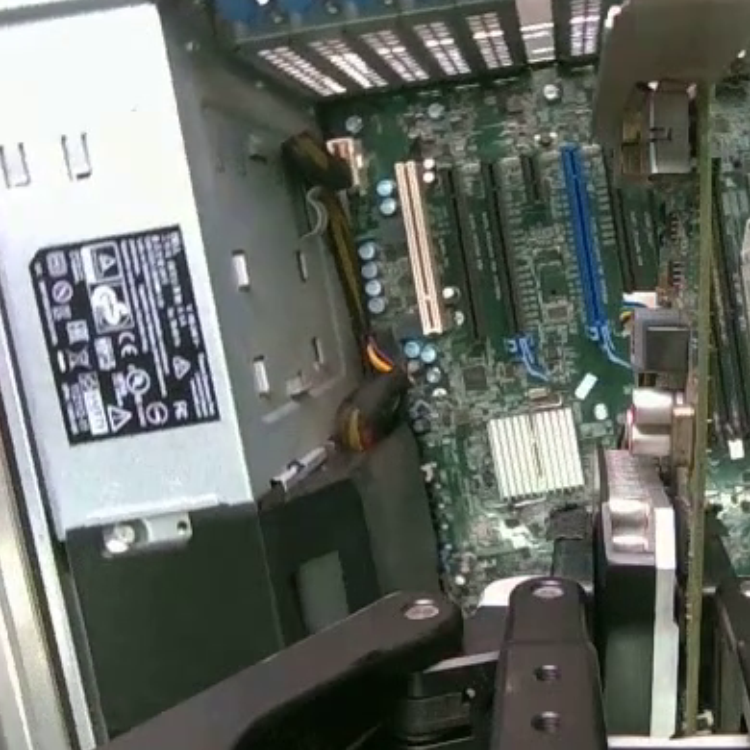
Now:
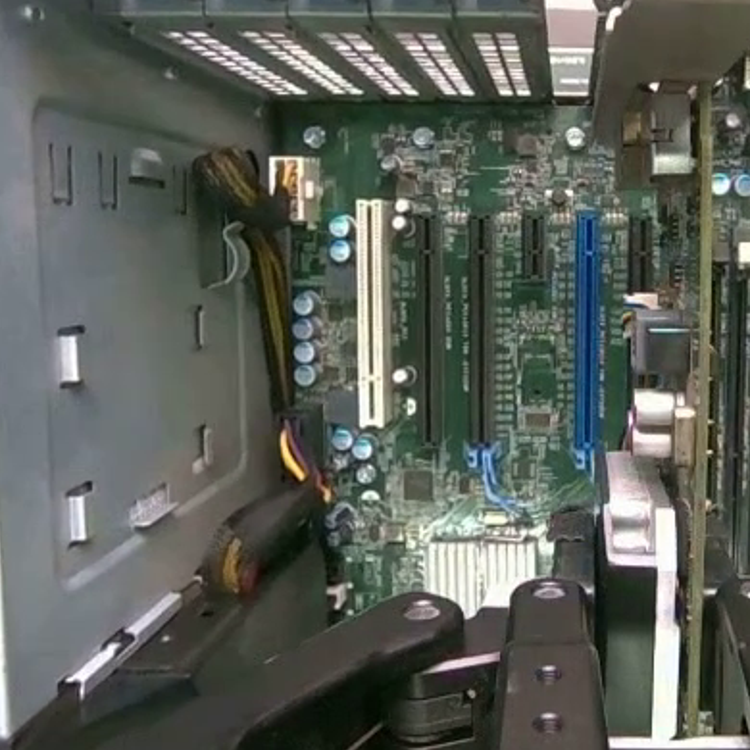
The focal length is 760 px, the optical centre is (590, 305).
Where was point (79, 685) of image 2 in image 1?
[282, 483]
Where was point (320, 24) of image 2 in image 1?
[365, 27]
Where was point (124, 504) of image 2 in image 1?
[282, 377]
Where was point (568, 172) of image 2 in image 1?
[549, 119]
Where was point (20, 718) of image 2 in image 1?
[256, 492]
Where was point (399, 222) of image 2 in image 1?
[428, 177]
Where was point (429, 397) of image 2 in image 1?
[473, 306]
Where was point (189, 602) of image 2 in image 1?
[331, 455]
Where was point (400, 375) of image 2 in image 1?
[449, 293]
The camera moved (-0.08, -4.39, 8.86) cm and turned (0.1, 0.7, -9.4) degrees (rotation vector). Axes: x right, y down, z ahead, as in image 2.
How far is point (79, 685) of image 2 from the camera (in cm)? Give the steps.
In image 1: (282, 483)
Lens distortion: too large to triangulate
Depth by eye ≈ 17.4 cm
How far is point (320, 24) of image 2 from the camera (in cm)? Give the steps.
In image 1: (365, 27)
Lens distortion: small
Without the rotation = (365, 27) rotated by (-0.1, -0.7, 9.4) degrees = (404, -6)
Shift in x = 404 − 320 = 84 px
Pixels from centre = 404 − 590 = -186 px
Depth = (focal length × move right − pixels from centre × move ahead) / shift = (760 × (-0.08) − (-186) × 8.86) / 84 = (-60.8 − (-1647.96)) / 84 = 1587.16 / 84 = 18.9 cm
